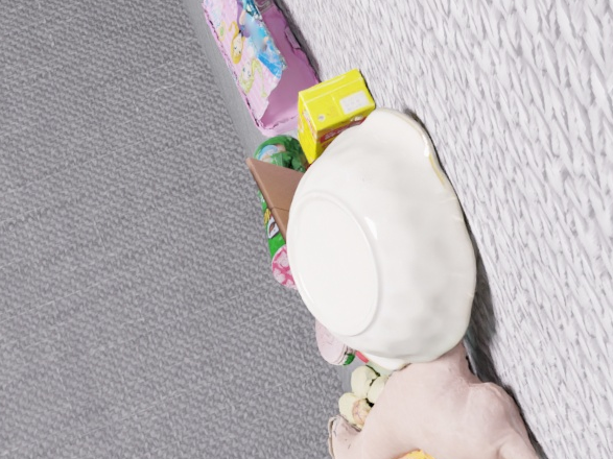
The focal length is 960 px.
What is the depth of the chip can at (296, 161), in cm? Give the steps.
Edges: (272, 136), (295, 288)
Actual size parallel to the image plane ≈ 18.2 cm
Size in pixels = √((295 - 272)² + (288 - 136)²) = 154 px
Distance = focal length × actual size / size in pixels = 960 × 18.2 / 154 = 113.5 cm
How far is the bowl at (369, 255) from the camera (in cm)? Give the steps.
Edges: (384, 109), (384, 369)
Actual size parallel to the image plane ≈ 19.5 cm
Size in pixels = 369 - 109 = 260 px
Distance = focal length × actual size / size in pixels = 960 × 19.5 / 260 = 72.0 cm
